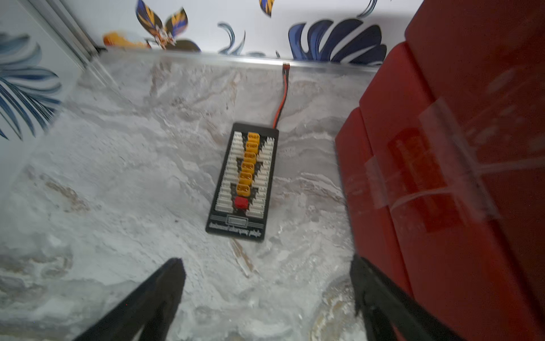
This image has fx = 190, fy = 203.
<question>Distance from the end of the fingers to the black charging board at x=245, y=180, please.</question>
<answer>5.6 in</answer>
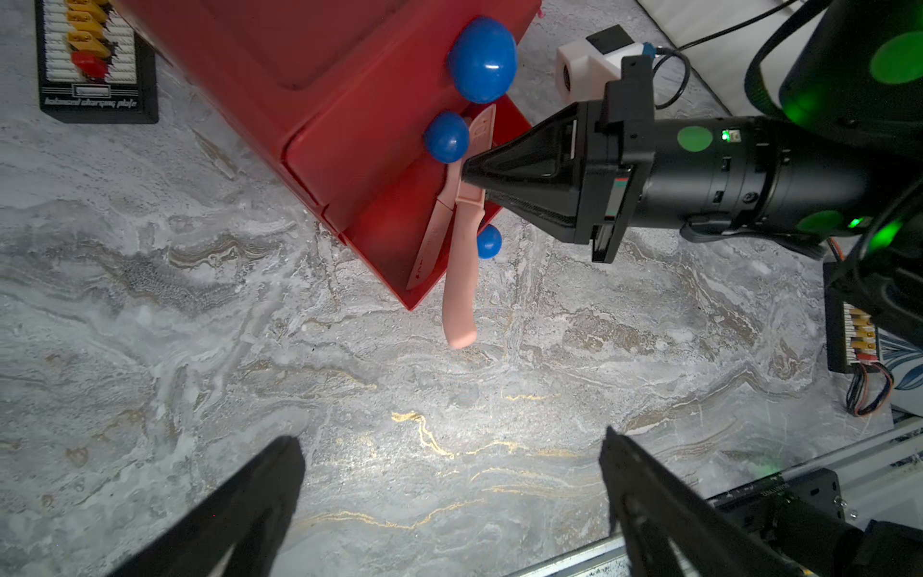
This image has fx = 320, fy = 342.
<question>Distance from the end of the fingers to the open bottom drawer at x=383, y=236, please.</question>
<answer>9.4 in</answer>
